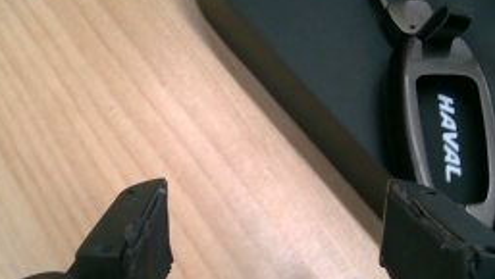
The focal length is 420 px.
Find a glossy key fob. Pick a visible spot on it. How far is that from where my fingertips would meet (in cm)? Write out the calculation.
Where the fingertips would meet: at (273, 210), depth ≈ 11.2 cm
Glossy key fob: at (443, 133), depth ≈ 16.6 cm
Forward = object depth - fingertip depth = 16.6 - 11.2 = 5.4 cm
Right of the fingertips ≈ 7.2 cm
Down from the fingertips ≈ -2.7 cm
Straight-line distance = √(forward² + right² + down²) = √(5.4² + 7.2² + (-2.7)²) = 9.4 cm
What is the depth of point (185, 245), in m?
0.161
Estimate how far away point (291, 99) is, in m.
0.171
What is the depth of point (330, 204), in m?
0.168
